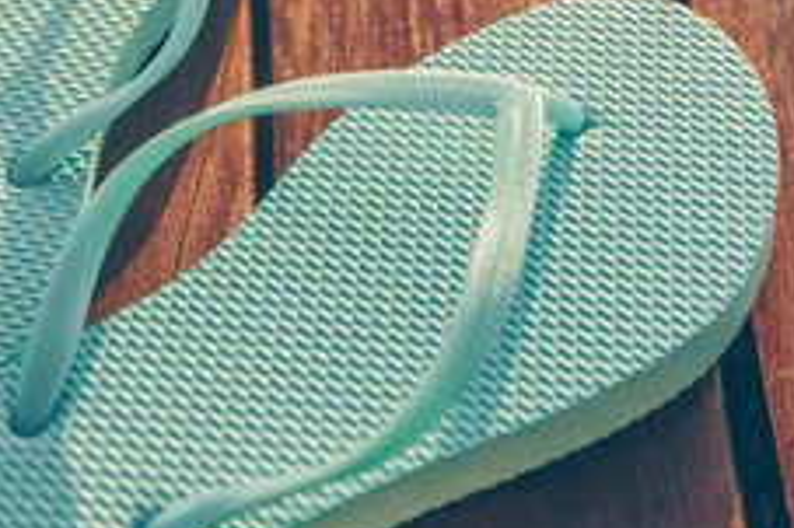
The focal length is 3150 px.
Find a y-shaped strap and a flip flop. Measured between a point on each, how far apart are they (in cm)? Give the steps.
Y-shaped strap: at (466, 316), depth: about 64.1 cm
Flip flop: at (292, 372), depth: about 66.4 cm
Offset in the image plane: about 3.8 cm
Depth offset = 66.4 - 64.1 = 2.3 cm
Total distance = sqrt(offset in the image plane^2 + depth offset^2) = sqrt(3.8^2 + 2.3^2) = 4.4 cm
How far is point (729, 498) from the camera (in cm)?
65.3
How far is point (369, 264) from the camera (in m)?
0.683
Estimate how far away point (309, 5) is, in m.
0.749
